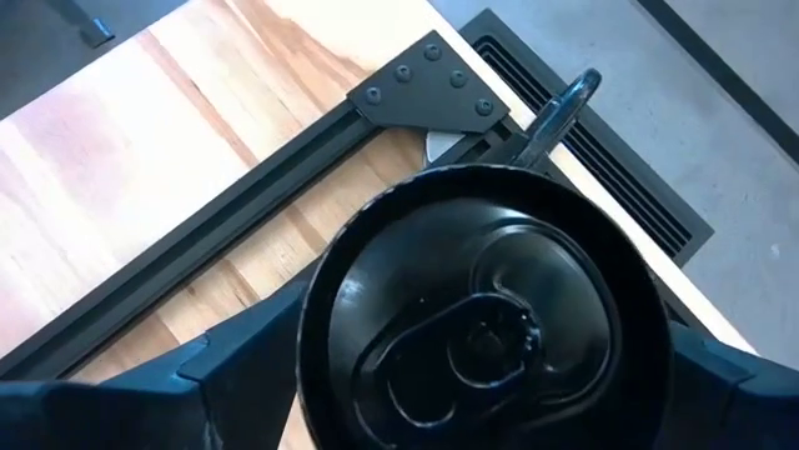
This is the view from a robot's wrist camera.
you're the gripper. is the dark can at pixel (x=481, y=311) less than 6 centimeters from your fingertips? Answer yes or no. yes
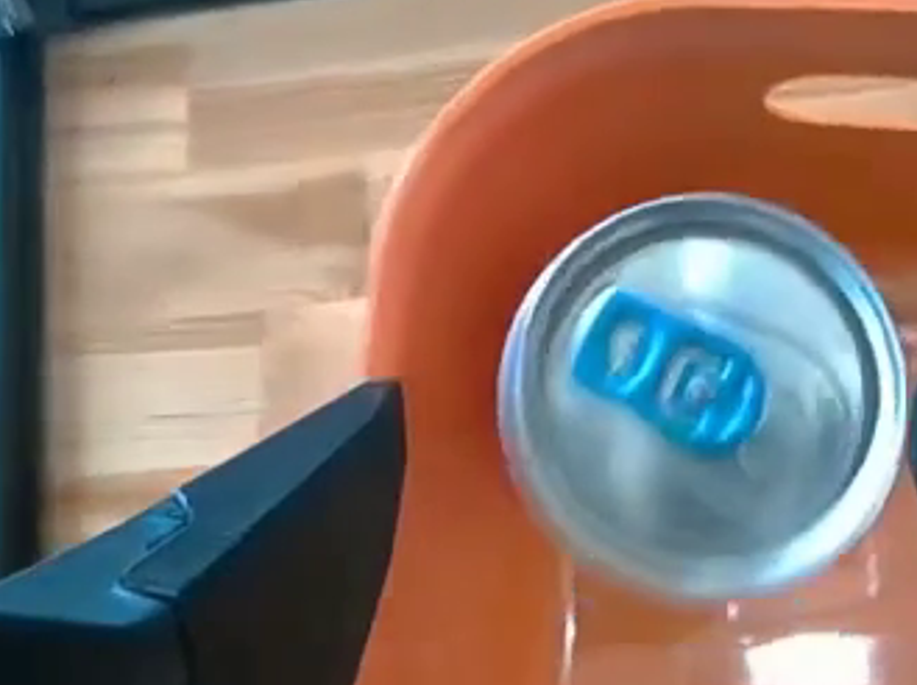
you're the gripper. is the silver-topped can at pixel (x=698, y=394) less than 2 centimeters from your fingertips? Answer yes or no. yes
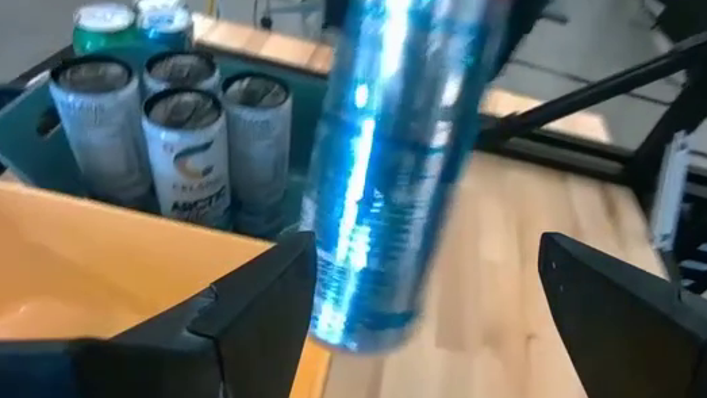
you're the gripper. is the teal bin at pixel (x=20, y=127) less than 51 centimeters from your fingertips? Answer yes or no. yes
